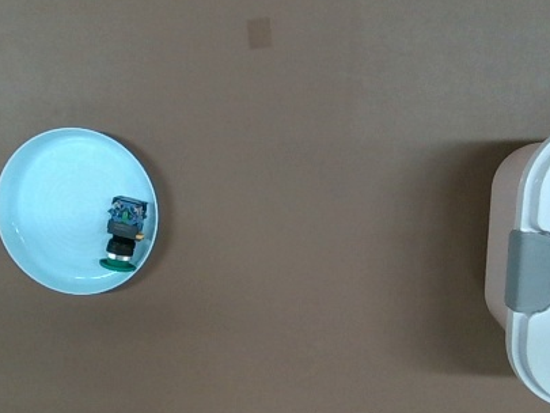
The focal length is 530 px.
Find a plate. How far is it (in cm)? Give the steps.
Position in the image: (48, 204)
Endpoints: (16, 150), (136, 270)
Apparent size = √((136 - 16)² + (270 - 150)²) = 170 px
Physical size ≈ 18.7 cm
Depth = focal length · physical size / apparent size = 530 · 18.7 / 170 = 58.3 cm
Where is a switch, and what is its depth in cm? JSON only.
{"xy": [122, 231], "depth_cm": 56.0}
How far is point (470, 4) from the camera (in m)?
0.519
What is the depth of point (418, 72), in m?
0.534
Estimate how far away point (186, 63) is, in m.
0.556
